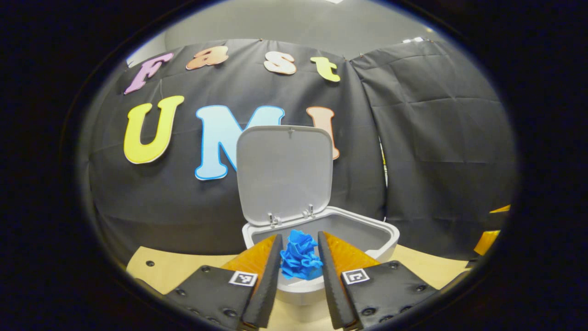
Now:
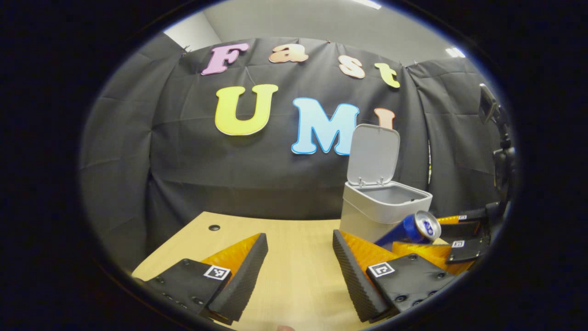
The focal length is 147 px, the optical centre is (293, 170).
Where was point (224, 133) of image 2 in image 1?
[131, 161]
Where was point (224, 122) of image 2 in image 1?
[131, 148]
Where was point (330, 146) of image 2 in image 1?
hidden
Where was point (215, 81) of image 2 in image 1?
[132, 100]
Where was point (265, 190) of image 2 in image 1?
[181, 226]
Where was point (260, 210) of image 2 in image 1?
[185, 248]
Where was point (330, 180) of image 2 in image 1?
hidden
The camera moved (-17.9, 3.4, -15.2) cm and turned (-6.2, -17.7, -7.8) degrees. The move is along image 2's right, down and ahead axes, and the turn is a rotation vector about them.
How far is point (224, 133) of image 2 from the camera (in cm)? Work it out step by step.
In image 1: (131, 161)
Lens distortion: too large to triangulate
Depth: about 63.8 cm
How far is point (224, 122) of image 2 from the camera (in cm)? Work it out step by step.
In image 1: (131, 148)
Lens distortion: too large to triangulate
Depth: about 62.9 cm
